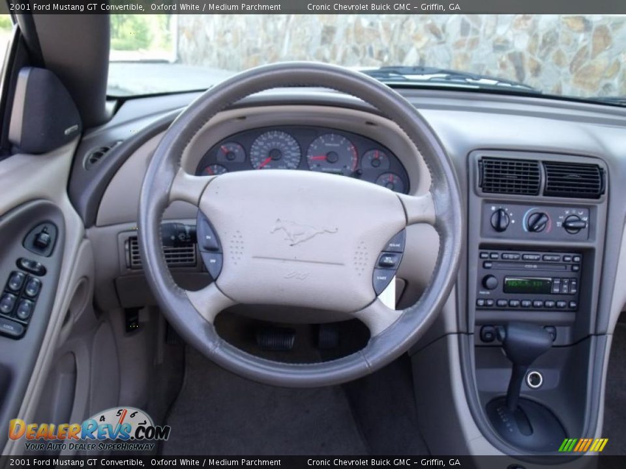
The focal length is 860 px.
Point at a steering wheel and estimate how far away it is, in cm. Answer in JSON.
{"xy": [297, 234], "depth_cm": 112.2}
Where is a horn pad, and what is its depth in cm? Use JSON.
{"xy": [299, 236], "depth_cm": 112.2}
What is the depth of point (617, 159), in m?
1.385
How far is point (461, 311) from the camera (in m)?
1.367
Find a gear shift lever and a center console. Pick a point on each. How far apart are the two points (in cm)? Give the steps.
Gear shift lever: at (521, 410), depth ~ 140.8 cm
Center console: at (533, 291), depth ~ 139.6 cm
Difference across the image ~ 19.5 cm
Depth difference = 140.8 - 139.6 = 1.2 cm
Total distance = sqrt(difference across the image**2 + depth difference**2) = sqrt(19.5**2 + 1.2**2) = 19.5 cm
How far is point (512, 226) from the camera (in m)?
1.365
